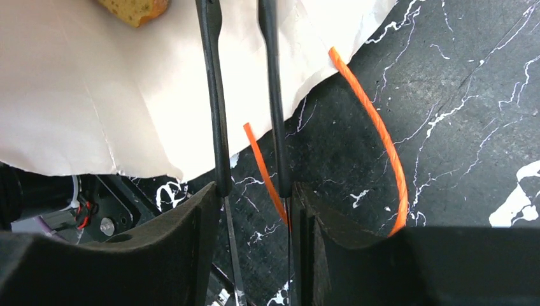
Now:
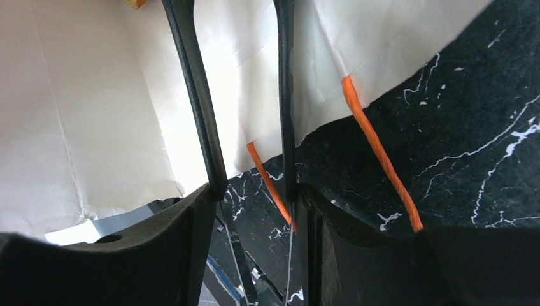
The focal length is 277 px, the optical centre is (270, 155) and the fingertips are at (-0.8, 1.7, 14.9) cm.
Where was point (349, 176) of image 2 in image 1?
[328, 168]
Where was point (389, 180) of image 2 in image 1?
[358, 165]
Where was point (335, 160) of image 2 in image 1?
[318, 157]
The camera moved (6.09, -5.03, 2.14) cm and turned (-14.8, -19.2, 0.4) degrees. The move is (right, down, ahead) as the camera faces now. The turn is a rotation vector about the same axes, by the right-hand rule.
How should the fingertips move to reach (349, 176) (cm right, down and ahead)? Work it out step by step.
In image 1: (328, 168)
Lens distortion: small
With the camera's turn undone = (328, 168) rotated by (14.8, 19.2, -0.4) degrees = (440, 91)
Shift in x = 440 − 349 = 91 px
Pixels from centre = 440 − 270 = 170 px
Depth = (focal length × move right − pixels from centre × move ahead) / shift = (277 × 6.09 − 170 × 2.14) / 91 = (1686.93 − 363.8) / 91 = 1323.13 / 91 = 14.5 cm
Right of the camera = (x − centre x) × depth / focal length = (349 − 270) × 14.5 / 277 = 4.1 cm
Down from the camera = (y − centre y) × depth / focal length = (176 − 155) × 14.5 / 277 = 1.1 cm
From the fingertips = (right, down, depth) − fingertips = (4.1, 1.1, 14.5) − (-0.8, 1.7, 14.9) = (4.9, -0.6, -0.4) cm
Between the fingers? no
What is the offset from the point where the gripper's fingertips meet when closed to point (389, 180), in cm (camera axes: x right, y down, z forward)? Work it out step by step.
In image 1: (358, 165)
Lens distortion: small
With the camera's turn undone = (358, 165) rotated by (14.8, 19.2, -0.4) degrees = (482, 85)
Shift in y = 85 − 180 = -95 px
Pixels from centre = 85 − 155 = -70 px
Depth = (focal length × move down − pixels from centre × move ahead) / shift = (277 × (-5.03) − (-70) × 2.14) / (-95) = (-1393.31 − (-149.8)) / (-95) = -1243.51 / (-95) = 13.1 cm
Right of the camera = (x − centre x) × depth / focal length = (389 − 270) × 13.1 / 277 = 5.6 cm
Down from the camera = (y − centre y) × depth / focal length = (180 − 155) × 13.1 / 277 = 1.2 cm
From the fingertips = (right, down, depth) − fingertips = (5.6, 1.2, 13.1) − (-0.8, 1.7, 14.9) = (6.4, -0.5, -1.8) cm
Between the fingers? no
